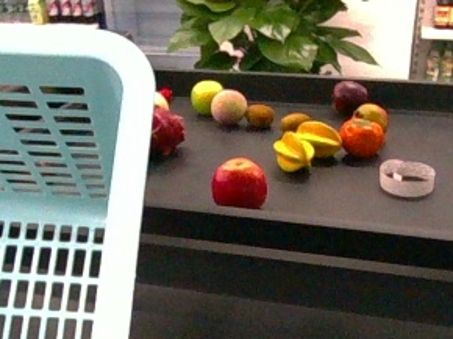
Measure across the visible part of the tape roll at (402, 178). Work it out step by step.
True size ≈ 9.5 cm
Edges: (380, 178), (435, 178)
Size in pixels = 435 - 380 = 55 px
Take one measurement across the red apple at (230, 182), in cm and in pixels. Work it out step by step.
True size ≈ 9.0 cm
Edges: (211, 182), (266, 182)
Size in pixels = 266 - 211 = 55 px
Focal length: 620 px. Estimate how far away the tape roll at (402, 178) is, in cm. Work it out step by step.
Depth = focal length · true size / size in pixels = 620 · 9.5 / 55 = 107.1 cm
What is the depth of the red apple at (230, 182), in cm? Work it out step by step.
Depth = focal length · true size / size in pixels = 620 · 9.0 / 55 = 101.5 cm
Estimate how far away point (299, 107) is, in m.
1.482
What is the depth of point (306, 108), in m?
1.471
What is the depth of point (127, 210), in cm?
29.5
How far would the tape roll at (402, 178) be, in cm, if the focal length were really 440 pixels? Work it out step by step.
Depth = focal length · true size / size in pixels = 440 · 9.5 / 55 = 76.0 cm
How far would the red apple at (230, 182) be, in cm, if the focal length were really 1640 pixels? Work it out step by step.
Depth = focal length · true size / size in pixels = 1640 · 9.0 / 55 = 268.4 cm
